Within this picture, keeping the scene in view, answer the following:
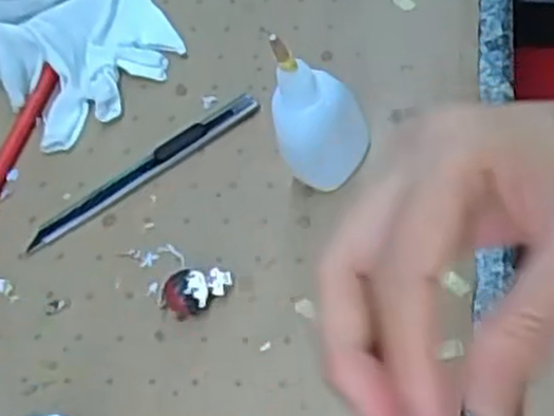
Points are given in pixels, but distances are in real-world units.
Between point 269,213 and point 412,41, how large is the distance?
4.90 inches

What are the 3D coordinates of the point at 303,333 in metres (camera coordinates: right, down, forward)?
(0.015, 0.057, 0.370)

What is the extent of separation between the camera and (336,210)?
1.299ft

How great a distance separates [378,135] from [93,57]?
164 mm

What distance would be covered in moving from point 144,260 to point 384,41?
170 mm

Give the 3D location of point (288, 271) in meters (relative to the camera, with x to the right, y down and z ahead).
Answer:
(0.009, 0.031, 0.389)

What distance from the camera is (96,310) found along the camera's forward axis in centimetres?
40.9

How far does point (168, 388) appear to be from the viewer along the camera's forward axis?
379mm

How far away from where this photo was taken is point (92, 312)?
0.409 meters

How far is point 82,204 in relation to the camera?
0.438 meters

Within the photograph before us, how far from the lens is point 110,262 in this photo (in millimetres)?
418

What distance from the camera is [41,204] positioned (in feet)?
1.459

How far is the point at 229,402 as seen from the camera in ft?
1.206

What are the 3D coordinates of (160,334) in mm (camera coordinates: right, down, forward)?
(-49, 58, 391)

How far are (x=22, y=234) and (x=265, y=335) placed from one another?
0.141m

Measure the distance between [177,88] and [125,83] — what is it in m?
0.029

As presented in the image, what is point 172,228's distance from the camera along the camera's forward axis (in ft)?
1.370
